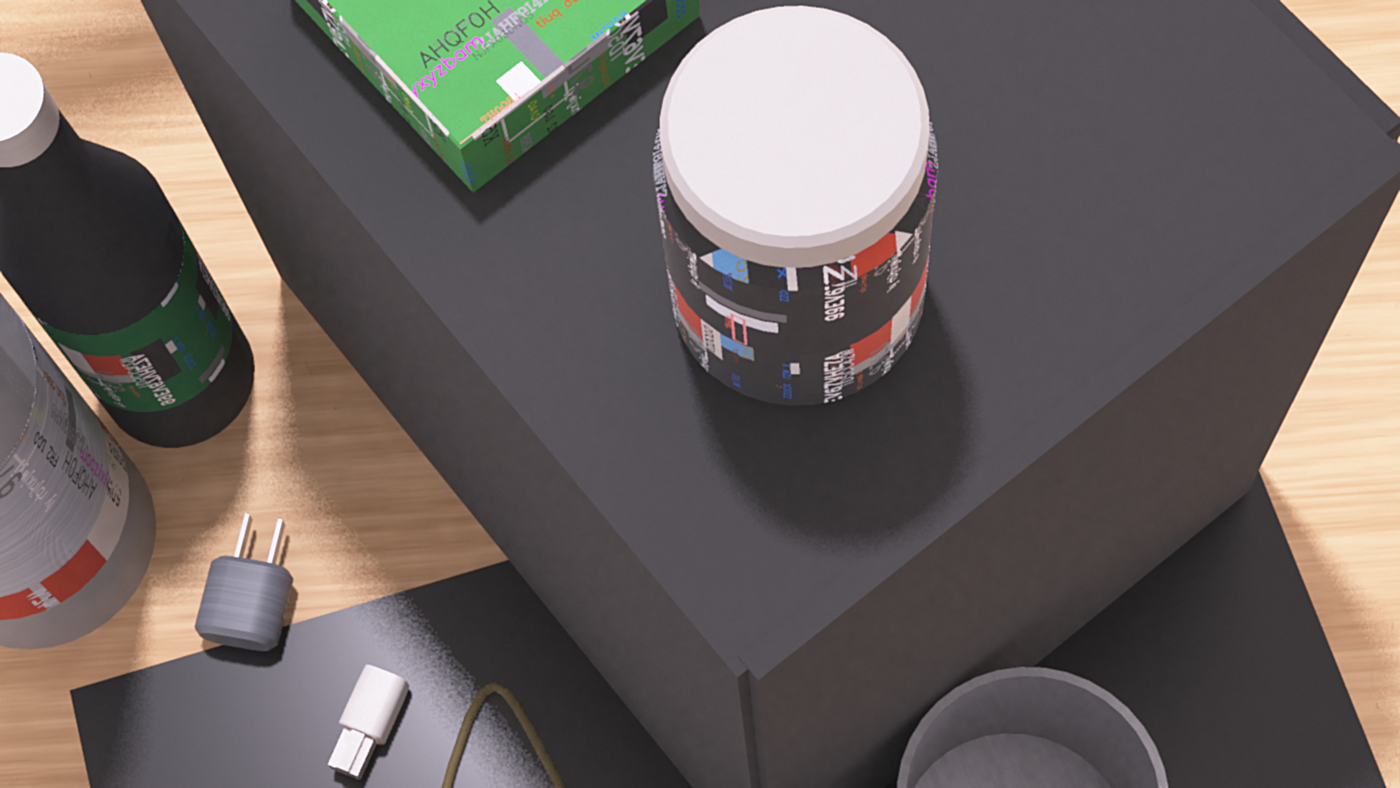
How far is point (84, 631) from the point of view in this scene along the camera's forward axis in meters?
0.93

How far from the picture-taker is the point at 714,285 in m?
0.59

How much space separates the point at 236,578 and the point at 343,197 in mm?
274

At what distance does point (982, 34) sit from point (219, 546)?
39.4 centimetres

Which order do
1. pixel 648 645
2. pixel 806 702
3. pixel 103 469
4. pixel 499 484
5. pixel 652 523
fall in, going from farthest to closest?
pixel 103 469 > pixel 499 484 > pixel 648 645 > pixel 806 702 > pixel 652 523

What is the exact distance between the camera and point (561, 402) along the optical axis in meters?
0.66

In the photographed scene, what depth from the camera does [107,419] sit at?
963 mm

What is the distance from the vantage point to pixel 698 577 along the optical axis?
0.64 m

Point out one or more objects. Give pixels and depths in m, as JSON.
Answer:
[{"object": "plug", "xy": [367, 719], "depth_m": 0.900}, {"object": "jar", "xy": [796, 203], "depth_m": 0.562}]

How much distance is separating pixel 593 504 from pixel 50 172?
0.24 meters

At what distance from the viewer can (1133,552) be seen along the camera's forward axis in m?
0.86

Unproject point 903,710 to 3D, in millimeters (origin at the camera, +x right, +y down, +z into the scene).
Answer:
(65, 101, 801)

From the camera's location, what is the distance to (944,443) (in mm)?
648

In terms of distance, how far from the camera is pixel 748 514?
0.64 m

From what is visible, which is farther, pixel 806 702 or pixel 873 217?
pixel 806 702

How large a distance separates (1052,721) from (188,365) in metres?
0.33

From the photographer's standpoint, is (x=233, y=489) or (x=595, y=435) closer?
(x=595, y=435)

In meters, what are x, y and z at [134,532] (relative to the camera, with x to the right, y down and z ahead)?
(-0.207, 0.051, 0.918)
